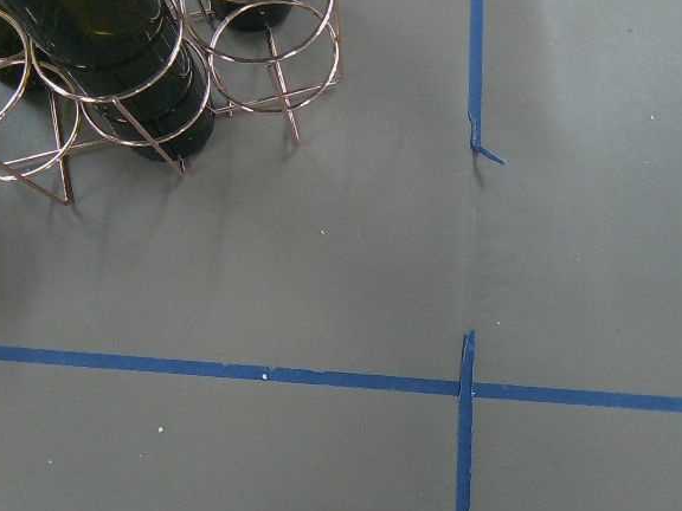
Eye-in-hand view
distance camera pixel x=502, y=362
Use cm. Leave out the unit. 37.6
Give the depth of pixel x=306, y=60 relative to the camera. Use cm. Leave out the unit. 43.3
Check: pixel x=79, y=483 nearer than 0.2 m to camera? No.
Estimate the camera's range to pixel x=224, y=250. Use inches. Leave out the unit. 15.7
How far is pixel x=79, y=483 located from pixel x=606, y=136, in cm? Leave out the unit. 44.6
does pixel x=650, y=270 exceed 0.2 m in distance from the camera Yes.
